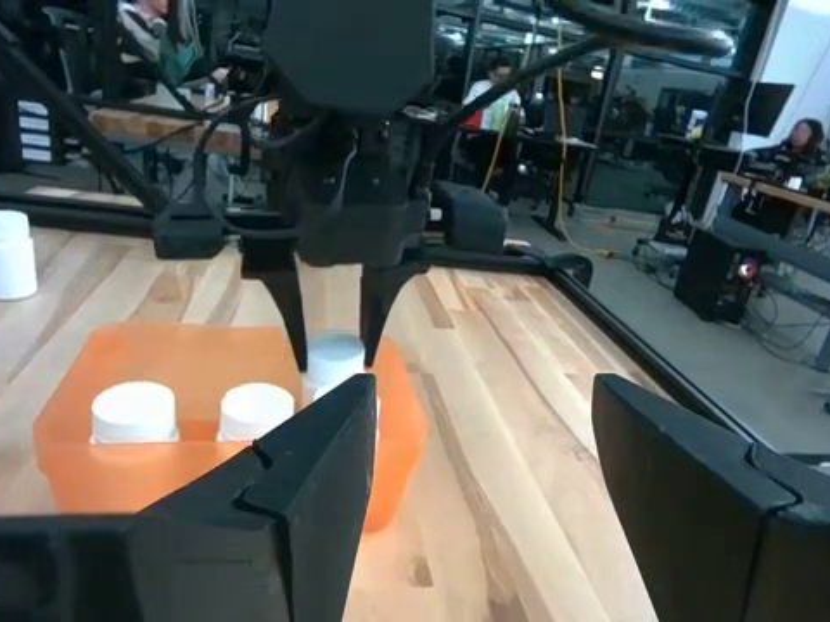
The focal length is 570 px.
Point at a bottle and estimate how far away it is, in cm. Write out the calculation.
Position in the image: (4, 241)
Edges: (0, 211), (9, 299)
Apparent size = sqrt((9 - 0)^2 + (299 - 211)^2) = 88 px
Physical size: about 7.5 cm
Distance from the camera = focal length * physical size / apparent size = 570 * 7.5 / 88 = 48.6 cm
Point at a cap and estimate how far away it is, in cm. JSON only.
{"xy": [134, 405], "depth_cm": 26.7}
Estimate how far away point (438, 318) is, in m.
0.616
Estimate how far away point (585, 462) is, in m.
0.412
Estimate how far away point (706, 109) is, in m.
3.761
